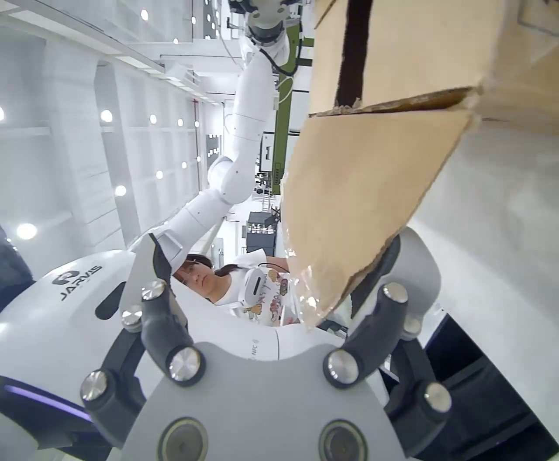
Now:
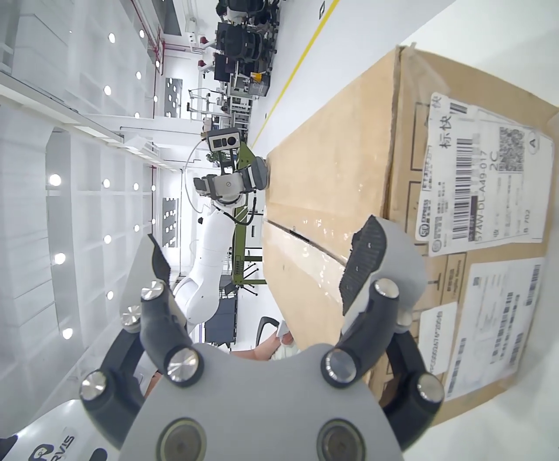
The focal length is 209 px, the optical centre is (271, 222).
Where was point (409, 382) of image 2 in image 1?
on the gripper
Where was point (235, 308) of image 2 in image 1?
[274, 241]
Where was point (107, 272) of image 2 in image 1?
[162, 204]
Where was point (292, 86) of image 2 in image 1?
out of view
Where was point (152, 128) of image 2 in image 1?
[191, 53]
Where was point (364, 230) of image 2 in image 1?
moved
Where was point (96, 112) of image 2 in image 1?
[135, 41]
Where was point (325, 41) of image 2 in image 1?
out of view
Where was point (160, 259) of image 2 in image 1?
on the gripper
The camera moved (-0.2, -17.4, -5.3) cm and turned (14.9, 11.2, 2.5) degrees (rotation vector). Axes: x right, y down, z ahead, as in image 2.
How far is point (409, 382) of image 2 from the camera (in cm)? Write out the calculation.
In image 1: it moves with the camera, so can't triangulate
Estimated depth ≈ 6.1 cm
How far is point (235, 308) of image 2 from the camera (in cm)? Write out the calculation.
In image 1: (274, 241)
Lens distortion: small
With the camera's turn undone = (274, 241) rotated by (-14.9, -11.2, -2.5) degrees = (234, 300)
Disparity in y = 300 − 308 = -8 px, too small to triangulate
Estimated depth ≈ 524.6 cm
